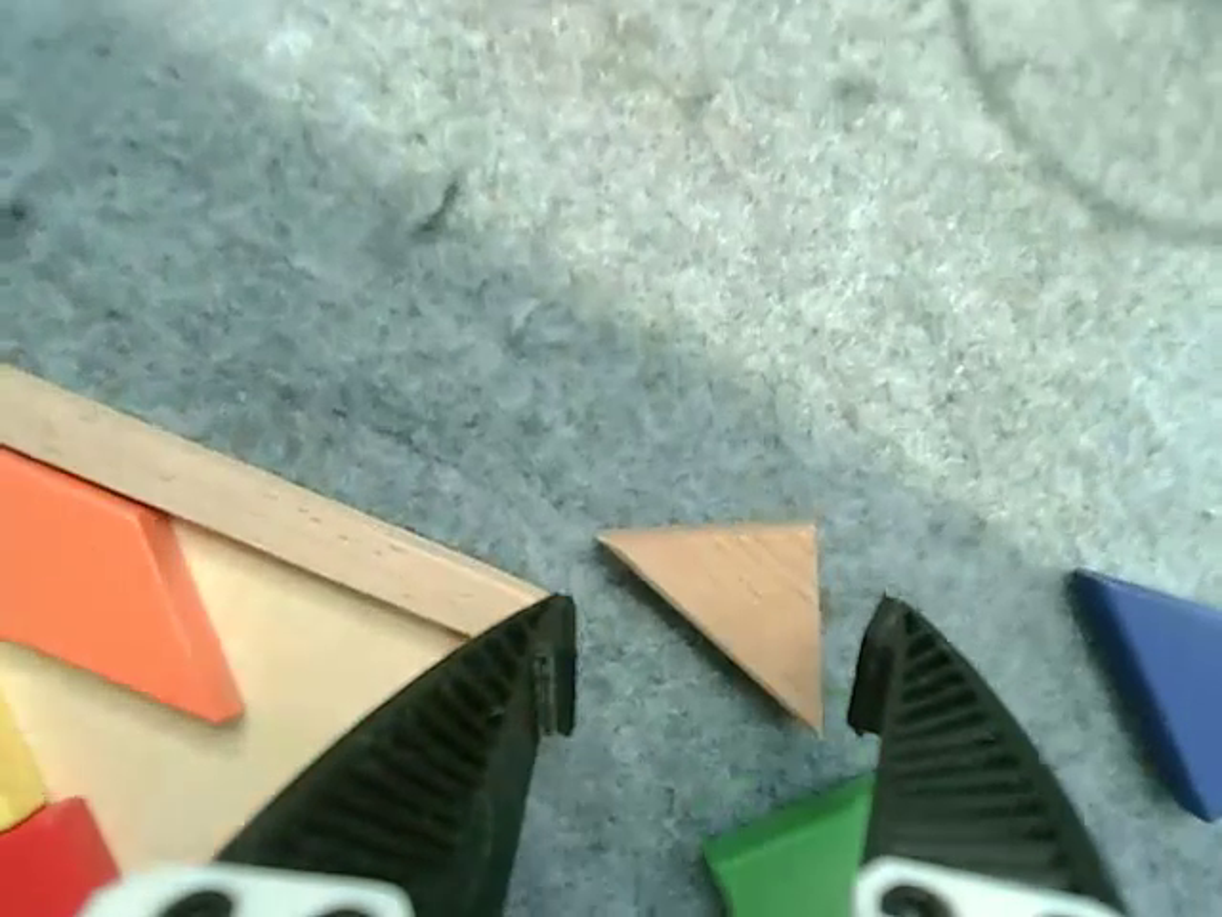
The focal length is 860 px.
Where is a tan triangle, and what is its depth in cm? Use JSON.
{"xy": [745, 595], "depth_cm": 13.6}
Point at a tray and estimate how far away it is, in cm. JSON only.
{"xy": [289, 522], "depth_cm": 13.3}
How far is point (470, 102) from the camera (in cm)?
13.9
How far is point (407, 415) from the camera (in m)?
0.141
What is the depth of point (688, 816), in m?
0.148
